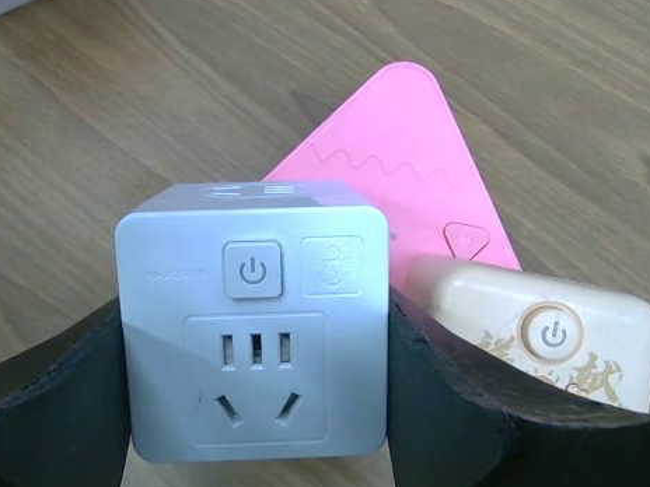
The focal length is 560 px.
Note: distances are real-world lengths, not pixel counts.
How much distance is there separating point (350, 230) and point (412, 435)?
4.2 centimetres

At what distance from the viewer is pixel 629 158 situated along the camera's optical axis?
0.249 m

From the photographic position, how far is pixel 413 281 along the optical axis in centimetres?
17.9

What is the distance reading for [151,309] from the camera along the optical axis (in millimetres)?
116

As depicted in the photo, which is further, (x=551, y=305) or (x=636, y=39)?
(x=636, y=39)

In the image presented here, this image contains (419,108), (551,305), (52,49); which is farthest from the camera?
(52,49)

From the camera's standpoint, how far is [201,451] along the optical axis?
12.4 cm

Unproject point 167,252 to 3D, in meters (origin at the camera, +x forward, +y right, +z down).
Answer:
(0.114, -0.033, 0.002)

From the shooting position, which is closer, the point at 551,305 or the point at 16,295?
the point at 551,305

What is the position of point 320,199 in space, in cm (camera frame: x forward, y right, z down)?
(13.3, -0.1, -1.1)

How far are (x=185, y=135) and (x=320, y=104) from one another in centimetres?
6.2

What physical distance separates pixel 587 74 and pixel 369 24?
0.332 feet

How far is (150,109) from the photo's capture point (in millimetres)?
245

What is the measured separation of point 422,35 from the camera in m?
0.258

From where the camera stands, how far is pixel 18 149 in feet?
0.781

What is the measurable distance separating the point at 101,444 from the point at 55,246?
147 mm

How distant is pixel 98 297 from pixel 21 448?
0.160m

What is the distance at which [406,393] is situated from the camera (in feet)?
0.365

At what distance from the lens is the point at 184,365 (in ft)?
0.389

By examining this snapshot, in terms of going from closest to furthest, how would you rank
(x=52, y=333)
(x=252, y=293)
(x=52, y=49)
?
1. (x=252, y=293)
2. (x=52, y=333)
3. (x=52, y=49)

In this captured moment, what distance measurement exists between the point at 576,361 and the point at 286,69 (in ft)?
0.574

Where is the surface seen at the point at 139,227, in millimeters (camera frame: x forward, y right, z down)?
(113, -39, -3)

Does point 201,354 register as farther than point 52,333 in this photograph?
No
